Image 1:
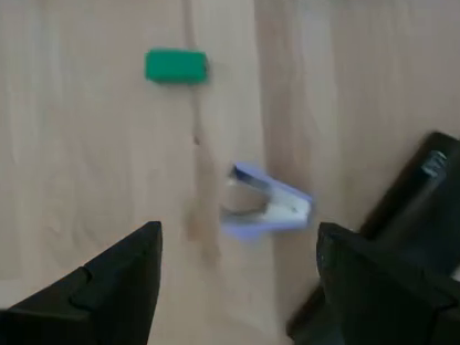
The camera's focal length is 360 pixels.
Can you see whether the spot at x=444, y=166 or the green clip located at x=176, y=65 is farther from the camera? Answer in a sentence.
As for the spot at x=444, y=166 and the green clip located at x=176, y=65, the farther away is the green clip located at x=176, y=65.
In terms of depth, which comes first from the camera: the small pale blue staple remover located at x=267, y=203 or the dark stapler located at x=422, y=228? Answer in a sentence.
Of the small pale blue staple remover located at x=267, y=203 and the dark stapler located at x=422, y=228, the camera is closer to the dark stapler.
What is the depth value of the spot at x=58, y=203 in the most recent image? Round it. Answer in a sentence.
The picture puts the spot at x=58, y=203 in the most recent image at a depth of 26 cm.
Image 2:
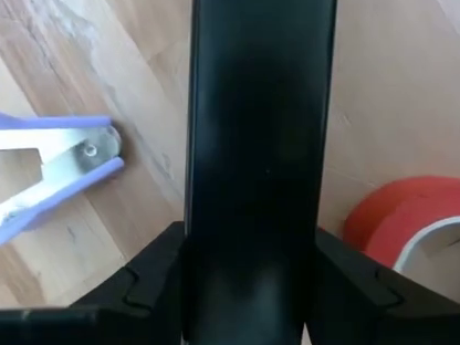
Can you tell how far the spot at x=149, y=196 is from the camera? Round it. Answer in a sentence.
In this image, the depth of the spot at x=149, y=196 is roughly 13 cm.
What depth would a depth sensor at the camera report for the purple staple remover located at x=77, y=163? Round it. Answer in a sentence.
Seen from the camera, the purple staple remover located at x=77, y=163 lies at a depth of 12 cm.
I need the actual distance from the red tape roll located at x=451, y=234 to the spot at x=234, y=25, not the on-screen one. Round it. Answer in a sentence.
The vector from the red tape roll located at x=451, y=234 to the spot at x=234, y=25 has a length of 11 cm.
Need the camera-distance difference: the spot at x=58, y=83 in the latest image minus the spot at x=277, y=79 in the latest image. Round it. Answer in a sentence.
Along the depth axis, the spot at x=58, y=83 in the latest image lies beyond the spot at x=277, y=79 in the latest image by 5 cm.
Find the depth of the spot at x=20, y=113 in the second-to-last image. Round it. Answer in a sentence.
The spot at x=20, y=113 in the second-to-last image appears at a camera distance of 26 cm.
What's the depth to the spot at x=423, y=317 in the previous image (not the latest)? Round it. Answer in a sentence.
Seen from the camera, the spot at x=423, y=317 in the previous image (not the latest) lies at a depth of 6 cm.
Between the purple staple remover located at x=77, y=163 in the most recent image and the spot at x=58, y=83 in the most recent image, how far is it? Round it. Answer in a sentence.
The segment joining the spot at x=58, y=83 in the most recent image and the purple staple remover located at x=77, y=163 in the most recent image has a length of 3 cm.
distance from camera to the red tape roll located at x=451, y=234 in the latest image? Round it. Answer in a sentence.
The red tape roll located at x=451, y=234 in the latest image is at a depth of 13 cm.
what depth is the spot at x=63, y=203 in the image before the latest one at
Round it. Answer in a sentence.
The spot at x=63, y=203 in the image before the latest one has a depth from the camera of 26 cm.
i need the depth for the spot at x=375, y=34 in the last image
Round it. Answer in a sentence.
Seen from the camera, the spot at x=375, y=34 in the last image lies at a depth of 13 cm.
